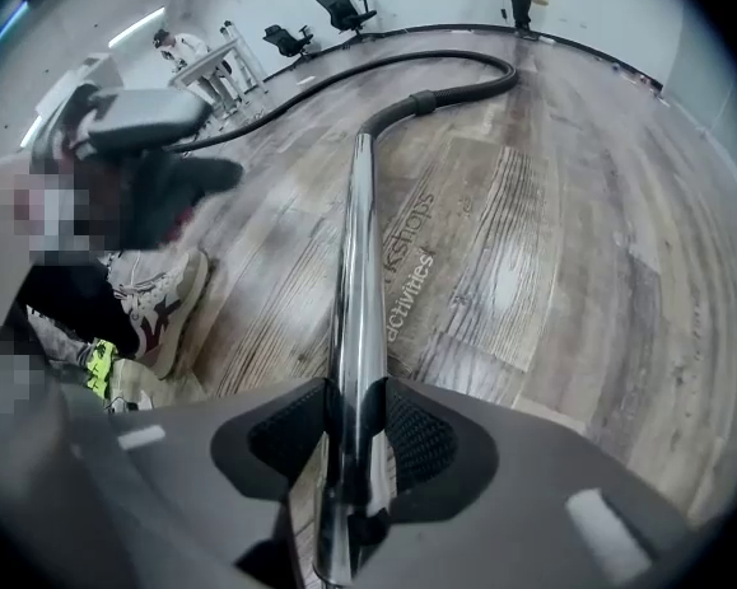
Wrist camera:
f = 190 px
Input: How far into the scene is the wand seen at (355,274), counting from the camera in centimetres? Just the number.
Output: 13.1
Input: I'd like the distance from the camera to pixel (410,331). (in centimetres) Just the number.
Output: 18.6
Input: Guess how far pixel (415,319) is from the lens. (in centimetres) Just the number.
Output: 18.9
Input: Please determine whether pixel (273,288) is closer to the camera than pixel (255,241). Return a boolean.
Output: True
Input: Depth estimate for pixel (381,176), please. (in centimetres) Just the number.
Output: 27.0
